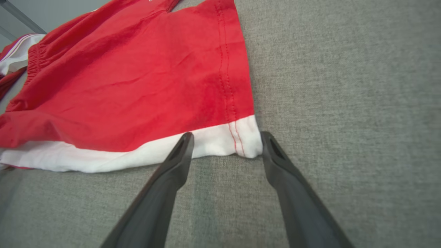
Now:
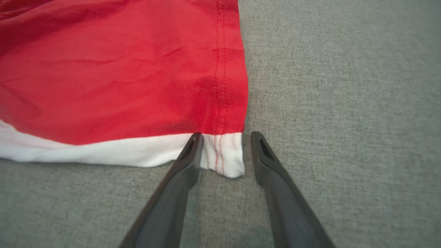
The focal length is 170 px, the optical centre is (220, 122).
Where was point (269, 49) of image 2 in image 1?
[271, 36]
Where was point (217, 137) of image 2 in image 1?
[232, 124]
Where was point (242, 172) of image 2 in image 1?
[260, 151]
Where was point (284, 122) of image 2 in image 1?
[292, 101]
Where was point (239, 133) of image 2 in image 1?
[252, 116]
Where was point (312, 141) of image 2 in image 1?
[322, 114]
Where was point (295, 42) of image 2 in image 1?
[296, 23]
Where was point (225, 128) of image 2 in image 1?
[237, 114]
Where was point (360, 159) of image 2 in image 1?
[373, 123]
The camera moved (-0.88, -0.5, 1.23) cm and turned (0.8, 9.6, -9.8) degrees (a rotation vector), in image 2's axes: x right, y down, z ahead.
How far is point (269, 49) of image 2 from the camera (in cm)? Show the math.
Match in image 1: (271, 36)
Lens distortion: small
Without the rotation = (271, 36) rotated by (-0.8, -9.6, 9.8) degrees = (254, 49)
Shift in x = 254 - 269 = -15 px
Pixels from centre = 254 - 220 = 34 px
Depth = (focal length * move right - pixels from centre * move ahead) / shift = (170 * (-0.88) - 34 * 1.23) / (-15) = (-149.6 - 41.82) / (-15) = -191.42 / (-15) = 12.8 cm
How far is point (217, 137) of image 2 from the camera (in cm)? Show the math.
Match in image 1: (232, 124)
Lens distortion: small
Without the rotation = (232, 124) rotated by (-0.8, -9.6, 9.8) degrees = (203, 126)
Shift in x = 203 - 217 = -14 px
Pixels from centre = 203 - 220 = -17 px
Depth = (focal length * move right - pixels from centre * move ahead) / shift = (170 * (-0.88) - (-17) * 1.23) / (-14) = (-149.6 - (-20.91)) / (-14) = -128.69 / (-14) = 9.2 cm
